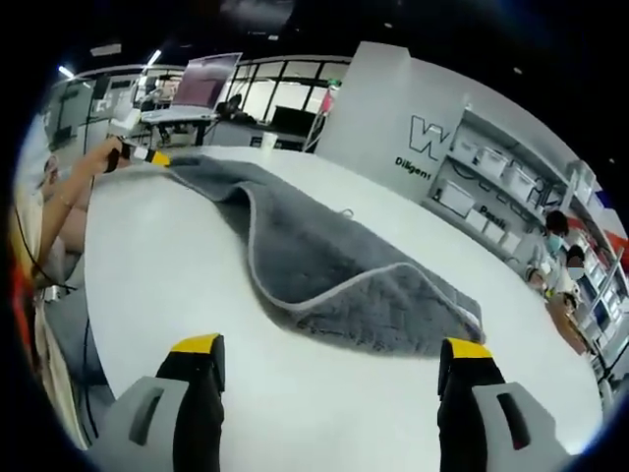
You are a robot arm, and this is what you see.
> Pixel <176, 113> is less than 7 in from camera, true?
No
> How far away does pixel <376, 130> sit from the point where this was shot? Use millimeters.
Around 2467 mm.
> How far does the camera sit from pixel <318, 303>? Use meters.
The depth is 0.191 m.
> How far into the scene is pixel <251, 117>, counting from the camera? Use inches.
95.4 in or so.
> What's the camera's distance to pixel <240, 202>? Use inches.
The camera is 13.9 in from pixel <240, 202>.
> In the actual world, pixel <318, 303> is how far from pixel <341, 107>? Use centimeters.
Straight line: 310.1 cm.
